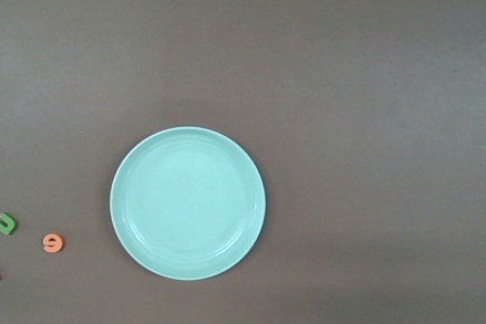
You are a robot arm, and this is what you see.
The camera is separated from the green plate at (187, 202) by 57 cm.
Side to side, the width of the green plate at (187, 202) is about 20 cm.
